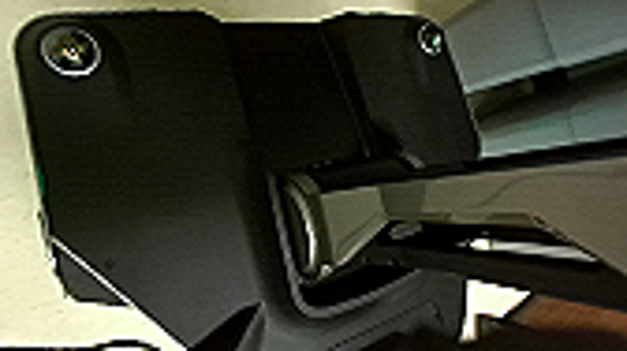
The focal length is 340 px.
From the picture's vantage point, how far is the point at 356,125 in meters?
0.555

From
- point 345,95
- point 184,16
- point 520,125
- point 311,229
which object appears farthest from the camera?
point 520,125

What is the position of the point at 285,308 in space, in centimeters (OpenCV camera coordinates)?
(-3.2, 15.4, 39.3)

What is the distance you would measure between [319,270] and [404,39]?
45.0cm

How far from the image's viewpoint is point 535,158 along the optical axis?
19.0 cm

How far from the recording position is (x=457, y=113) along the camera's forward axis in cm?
62.8

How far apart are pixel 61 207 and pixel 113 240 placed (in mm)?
63

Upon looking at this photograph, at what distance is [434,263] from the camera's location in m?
0.265

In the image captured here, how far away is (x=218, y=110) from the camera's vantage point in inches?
17.16

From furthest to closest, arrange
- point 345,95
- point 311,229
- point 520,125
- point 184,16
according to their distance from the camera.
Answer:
point 520,125 → point 345,95 → point 184,16 → point 311,229

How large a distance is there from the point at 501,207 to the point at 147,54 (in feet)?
1.393

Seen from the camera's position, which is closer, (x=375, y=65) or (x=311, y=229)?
(x=311, y=229)

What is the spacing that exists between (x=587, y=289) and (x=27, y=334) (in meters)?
0.785

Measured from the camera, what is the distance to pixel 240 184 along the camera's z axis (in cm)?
41.9

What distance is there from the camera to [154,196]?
0.394m

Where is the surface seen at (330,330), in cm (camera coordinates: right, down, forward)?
(2.1, 19.0, 41.4)

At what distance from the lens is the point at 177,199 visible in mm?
399

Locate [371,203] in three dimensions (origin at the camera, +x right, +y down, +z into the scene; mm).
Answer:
(50, 24, 293)

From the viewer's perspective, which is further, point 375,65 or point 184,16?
point 375,65

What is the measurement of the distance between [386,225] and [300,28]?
412mm

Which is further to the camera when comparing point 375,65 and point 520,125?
point 520,125

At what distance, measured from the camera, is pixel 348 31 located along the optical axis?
1.834 feet

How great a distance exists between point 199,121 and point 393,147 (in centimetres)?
29.8
